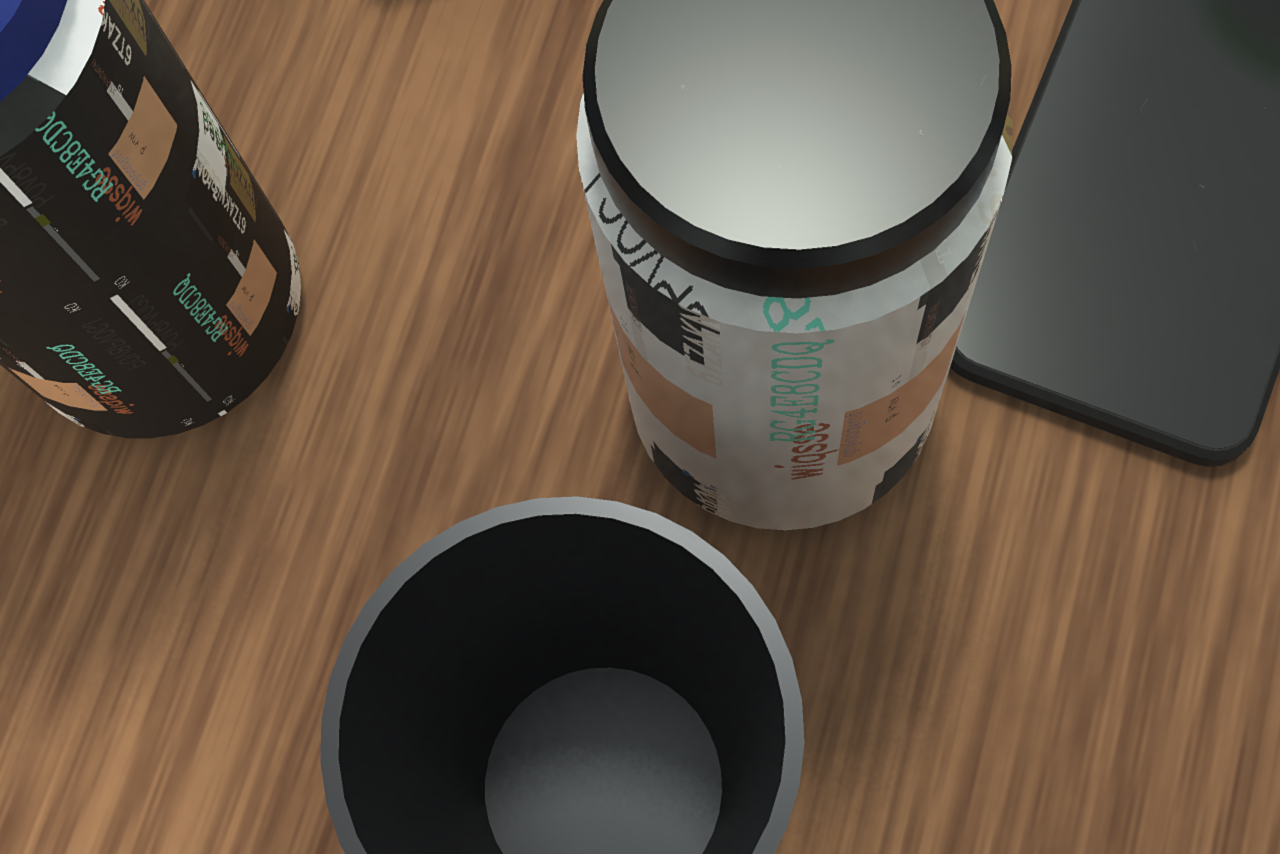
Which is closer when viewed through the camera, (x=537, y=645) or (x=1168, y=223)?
(x=537, y=645)

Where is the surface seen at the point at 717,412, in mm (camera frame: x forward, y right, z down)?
(298, 14, -3)

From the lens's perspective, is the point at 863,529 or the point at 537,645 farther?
the point at 863,529

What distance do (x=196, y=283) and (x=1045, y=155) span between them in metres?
0.188

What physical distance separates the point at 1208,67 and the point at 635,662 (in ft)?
0.618

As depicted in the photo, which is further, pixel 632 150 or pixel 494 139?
pixel 494 139

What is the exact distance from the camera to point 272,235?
368 mm

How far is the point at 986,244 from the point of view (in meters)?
0.272

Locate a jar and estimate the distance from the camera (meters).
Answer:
(791, 233), 0.237 meters

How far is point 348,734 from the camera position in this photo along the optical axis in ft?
0.925

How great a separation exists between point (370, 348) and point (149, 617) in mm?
77

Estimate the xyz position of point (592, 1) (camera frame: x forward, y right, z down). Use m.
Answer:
(0.414, -0.012, -0.103)

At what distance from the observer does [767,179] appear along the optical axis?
0.240 m

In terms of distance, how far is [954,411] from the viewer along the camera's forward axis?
376mm

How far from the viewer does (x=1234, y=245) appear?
0.375 metres

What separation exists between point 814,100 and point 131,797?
0.712ft

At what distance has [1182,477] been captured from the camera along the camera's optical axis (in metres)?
0.368

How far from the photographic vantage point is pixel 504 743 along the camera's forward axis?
1.167ft
